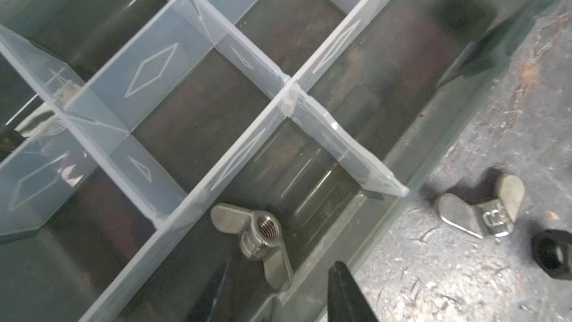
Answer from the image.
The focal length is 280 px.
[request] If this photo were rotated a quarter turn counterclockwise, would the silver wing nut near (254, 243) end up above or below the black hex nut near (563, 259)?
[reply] below
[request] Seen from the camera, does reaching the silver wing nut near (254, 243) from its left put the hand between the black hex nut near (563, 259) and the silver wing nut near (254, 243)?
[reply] no
